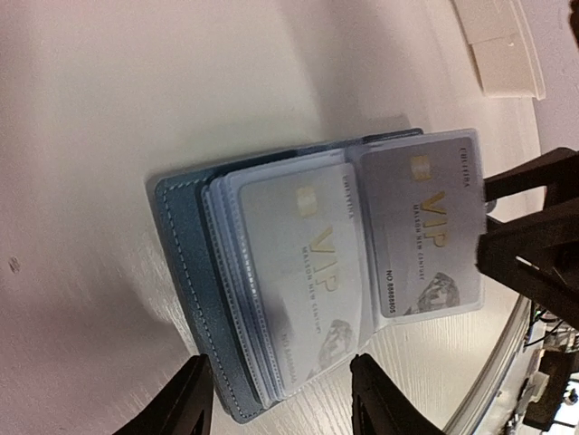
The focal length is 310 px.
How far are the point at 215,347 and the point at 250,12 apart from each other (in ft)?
0.441

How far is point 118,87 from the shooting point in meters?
0.087

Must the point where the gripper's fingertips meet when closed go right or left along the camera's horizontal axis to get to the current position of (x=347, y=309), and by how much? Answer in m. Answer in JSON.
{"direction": "right", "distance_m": 0.029}

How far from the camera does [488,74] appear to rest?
0.247 m

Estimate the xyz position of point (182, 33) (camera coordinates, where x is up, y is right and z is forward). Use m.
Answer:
(0.066, -0.037, 0.098)

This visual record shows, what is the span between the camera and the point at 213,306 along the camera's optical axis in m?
0.101

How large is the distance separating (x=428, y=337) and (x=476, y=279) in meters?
0.101

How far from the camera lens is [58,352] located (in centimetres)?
7.7

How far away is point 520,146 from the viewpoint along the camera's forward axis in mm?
361

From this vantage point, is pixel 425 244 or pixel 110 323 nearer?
pixel 110 323

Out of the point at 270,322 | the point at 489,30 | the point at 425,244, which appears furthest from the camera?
the point at 489,30

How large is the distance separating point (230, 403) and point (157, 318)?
0.150 feet

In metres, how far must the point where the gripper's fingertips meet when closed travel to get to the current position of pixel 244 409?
0.035

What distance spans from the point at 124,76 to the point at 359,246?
0.114 metres

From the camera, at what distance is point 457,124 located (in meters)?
0.218

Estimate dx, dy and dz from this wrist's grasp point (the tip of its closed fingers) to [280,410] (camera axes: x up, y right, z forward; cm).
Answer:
(-4.2, 0.0, 3.4)

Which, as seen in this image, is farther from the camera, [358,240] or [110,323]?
[358,240]

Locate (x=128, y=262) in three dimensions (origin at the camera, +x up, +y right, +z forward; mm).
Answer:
(-16, -50, 92)

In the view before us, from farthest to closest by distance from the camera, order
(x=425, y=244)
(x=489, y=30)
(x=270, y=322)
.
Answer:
(x=489, y=30), (x=425, y=244), (x=270, y=322)

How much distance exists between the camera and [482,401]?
302 mm

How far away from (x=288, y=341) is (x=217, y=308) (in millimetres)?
31

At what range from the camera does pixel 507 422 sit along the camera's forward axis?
47.7cm

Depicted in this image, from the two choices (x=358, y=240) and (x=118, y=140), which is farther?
(x=358, y=240)

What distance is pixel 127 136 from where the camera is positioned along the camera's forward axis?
0.090 meters

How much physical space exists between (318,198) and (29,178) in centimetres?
10.2

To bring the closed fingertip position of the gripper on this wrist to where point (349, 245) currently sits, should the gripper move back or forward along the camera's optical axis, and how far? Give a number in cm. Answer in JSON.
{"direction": "forward", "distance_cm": 3.4}

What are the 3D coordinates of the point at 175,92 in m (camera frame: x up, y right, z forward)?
(0.042, -0.037, 0.099)
